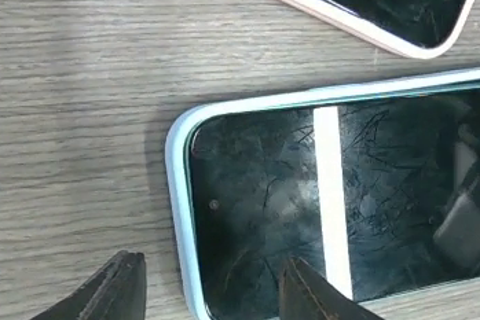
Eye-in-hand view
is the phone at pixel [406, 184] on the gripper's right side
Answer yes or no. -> Yes.
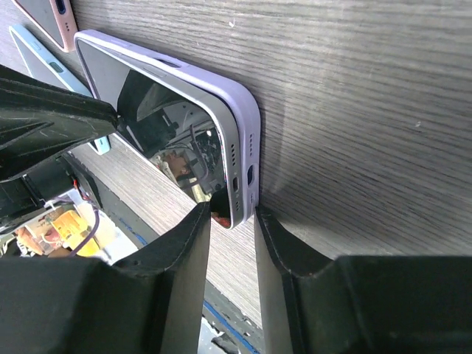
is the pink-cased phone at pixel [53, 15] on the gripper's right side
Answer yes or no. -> No.
